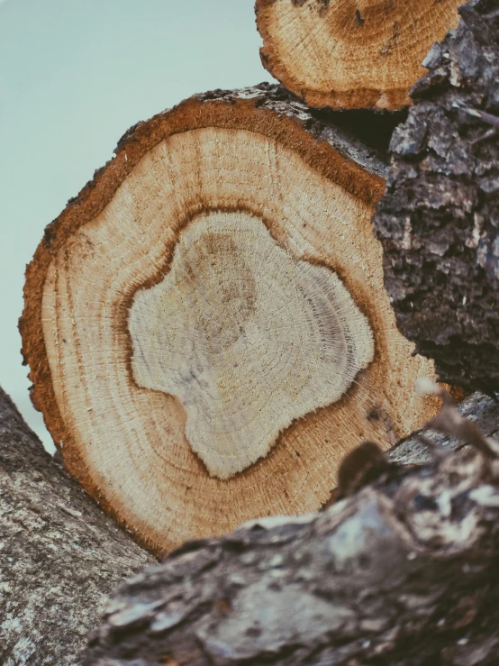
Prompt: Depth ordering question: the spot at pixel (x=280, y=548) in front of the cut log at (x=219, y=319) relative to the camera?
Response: Yep.

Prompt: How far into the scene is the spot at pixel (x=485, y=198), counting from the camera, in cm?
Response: Close to 43.1 cm.

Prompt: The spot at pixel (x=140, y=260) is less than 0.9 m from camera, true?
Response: Yep.

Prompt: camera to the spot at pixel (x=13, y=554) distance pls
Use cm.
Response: Approximately 55.6 cm.

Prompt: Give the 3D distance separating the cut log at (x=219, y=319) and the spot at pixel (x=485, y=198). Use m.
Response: Somewhere around 0.220 m.

